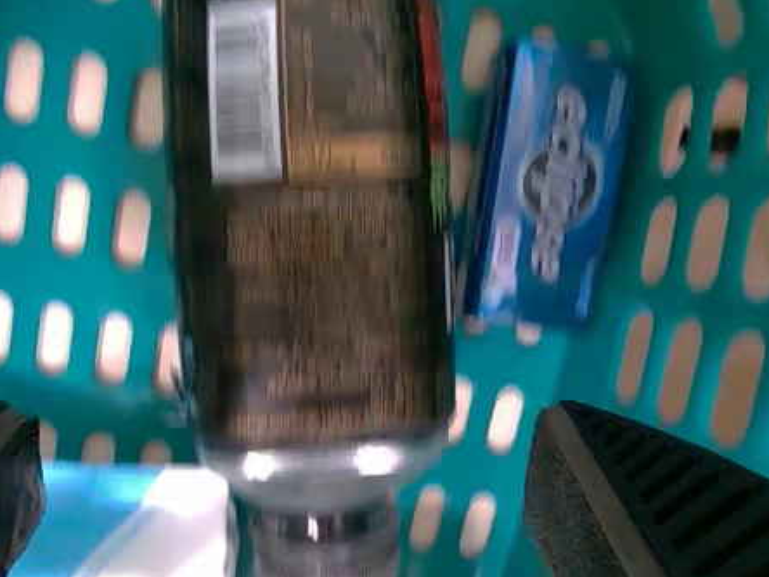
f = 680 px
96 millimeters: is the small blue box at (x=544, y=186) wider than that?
No.

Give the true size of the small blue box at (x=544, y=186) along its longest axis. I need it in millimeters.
I'd put the small blue box at (x=544, y=186) at 74 millimeters.

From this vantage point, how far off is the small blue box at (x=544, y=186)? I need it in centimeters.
It's 18.6 centimeters away.

